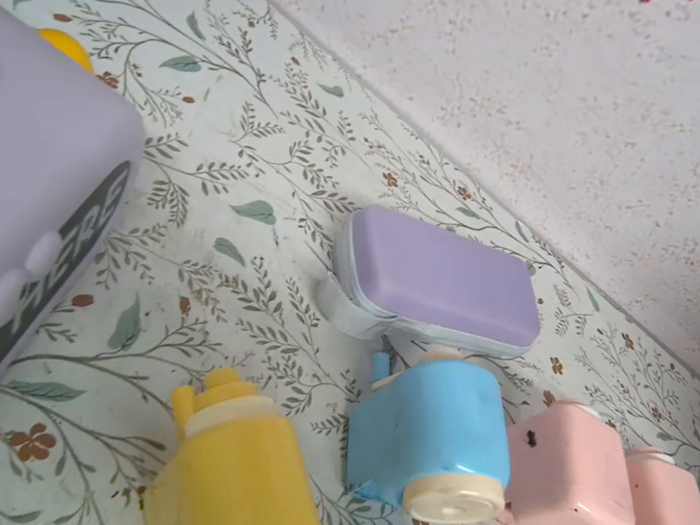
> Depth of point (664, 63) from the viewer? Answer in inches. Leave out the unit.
17.1
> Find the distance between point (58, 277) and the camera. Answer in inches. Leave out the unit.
8.2
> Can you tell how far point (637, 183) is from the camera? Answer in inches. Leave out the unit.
19.7
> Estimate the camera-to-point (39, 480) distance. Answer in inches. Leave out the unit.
7.8
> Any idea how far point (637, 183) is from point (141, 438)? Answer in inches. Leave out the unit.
19.5
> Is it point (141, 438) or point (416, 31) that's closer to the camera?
point (141, 438)
